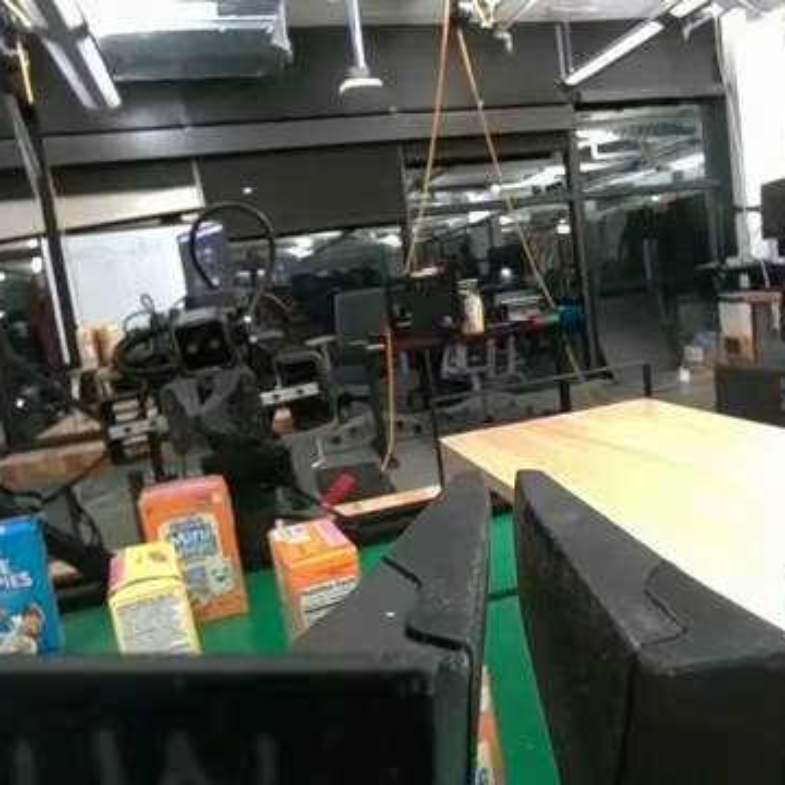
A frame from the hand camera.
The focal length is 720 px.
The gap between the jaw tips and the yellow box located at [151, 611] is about 36 cm.
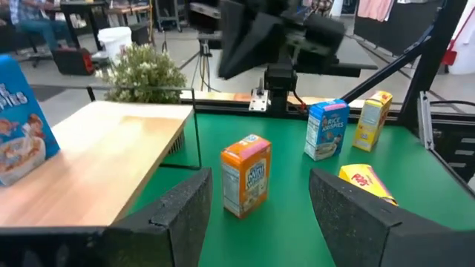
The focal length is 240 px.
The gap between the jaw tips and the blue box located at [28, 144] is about 30 cm.
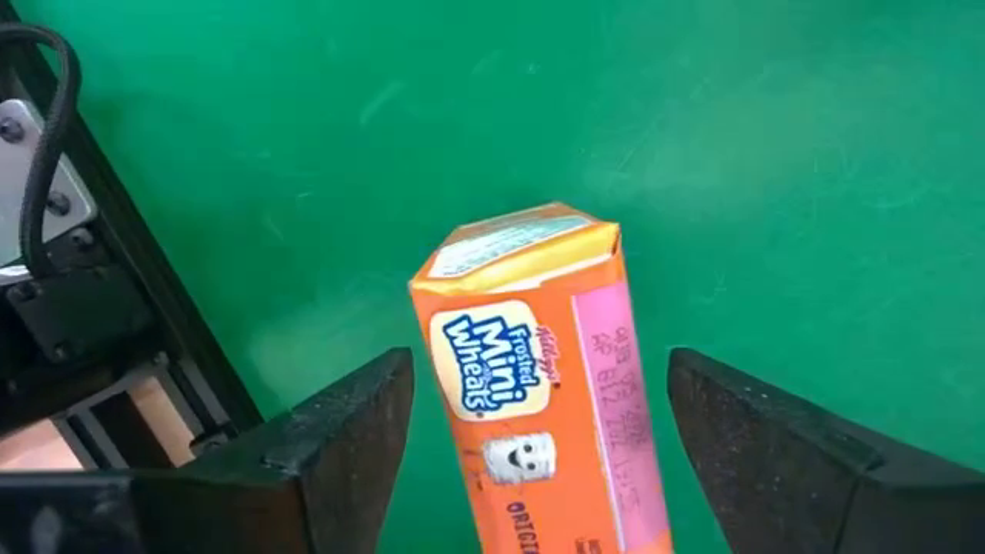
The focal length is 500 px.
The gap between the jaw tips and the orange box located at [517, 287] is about 2 cm.
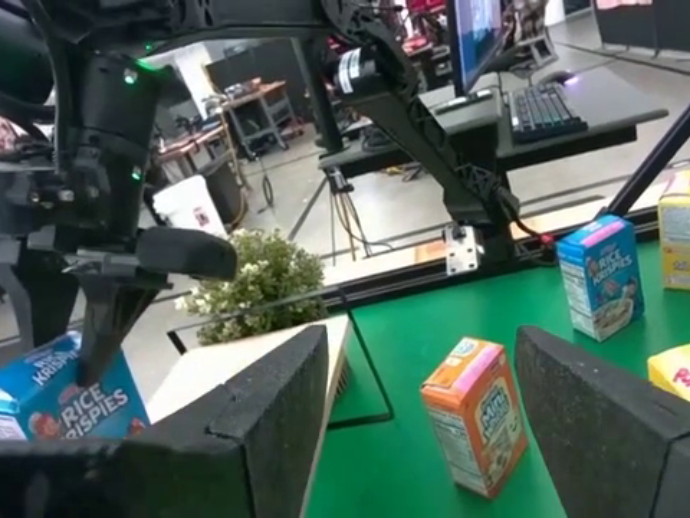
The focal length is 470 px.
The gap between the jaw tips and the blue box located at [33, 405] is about 26 cm.
